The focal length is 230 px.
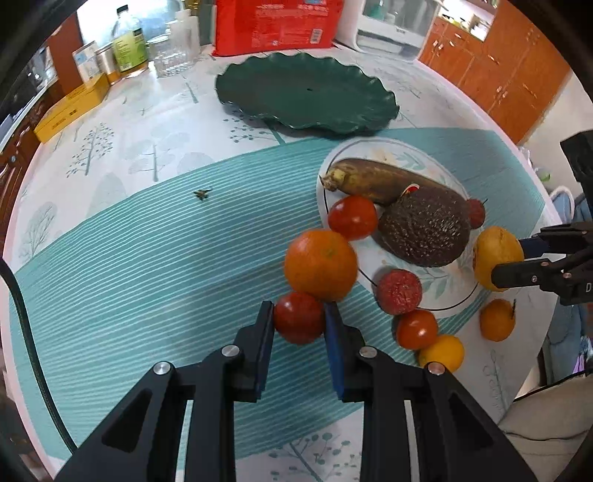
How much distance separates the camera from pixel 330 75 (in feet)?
0.919

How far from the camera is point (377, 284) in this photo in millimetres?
161

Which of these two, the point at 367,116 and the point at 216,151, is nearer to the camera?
the point at 216,151

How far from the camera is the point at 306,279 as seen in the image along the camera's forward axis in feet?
0.403

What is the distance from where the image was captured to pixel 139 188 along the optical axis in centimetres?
17.2

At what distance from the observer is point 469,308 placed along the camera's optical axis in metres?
0.160

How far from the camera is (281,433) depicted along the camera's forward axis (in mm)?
112

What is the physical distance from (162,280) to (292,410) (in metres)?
0.126

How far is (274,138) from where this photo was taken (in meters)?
0.211

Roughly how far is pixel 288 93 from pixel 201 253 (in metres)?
0.231

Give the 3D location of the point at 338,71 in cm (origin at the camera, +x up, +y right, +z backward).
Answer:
(29.1, 7.0, -28.0)

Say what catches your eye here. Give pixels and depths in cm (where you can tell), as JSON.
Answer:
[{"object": "teal striped runner", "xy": [148, 260], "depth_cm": 14.8}, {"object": "yellow box", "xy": [70, 109]}, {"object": "glass", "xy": [172, 55]}, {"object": "small red tomato", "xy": [299, 317], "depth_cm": 10.7}, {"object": "red bag", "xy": [278, 24]}, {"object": "orange mandarin", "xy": [320, 264], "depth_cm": 12.1}]

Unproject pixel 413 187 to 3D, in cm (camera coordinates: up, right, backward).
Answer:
(5.2, 9.7, -16.3)

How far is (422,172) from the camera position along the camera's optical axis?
0.719ft

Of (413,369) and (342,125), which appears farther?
(342,125)

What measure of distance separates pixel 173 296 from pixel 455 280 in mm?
232

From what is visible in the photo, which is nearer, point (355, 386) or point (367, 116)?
point (355, 386)

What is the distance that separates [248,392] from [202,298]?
95 mm
